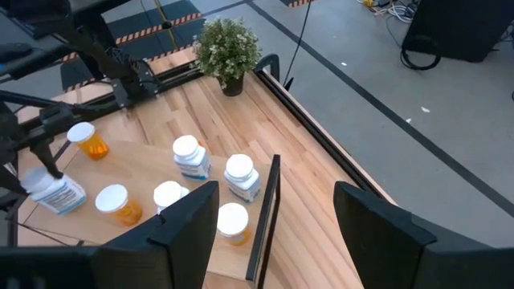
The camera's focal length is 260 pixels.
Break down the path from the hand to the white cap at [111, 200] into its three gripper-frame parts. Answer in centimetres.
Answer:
The fingertips need to go 22.0 centimetres to the left, 15.2 centimetres down and 22.9 centimetres forward.
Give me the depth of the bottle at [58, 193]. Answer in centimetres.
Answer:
The bottle at [58, 193] sits about 40.1 centimetres away.
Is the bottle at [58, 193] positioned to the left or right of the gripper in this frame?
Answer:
Left, I think.
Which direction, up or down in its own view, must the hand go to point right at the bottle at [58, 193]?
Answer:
Down, in the camera frame.
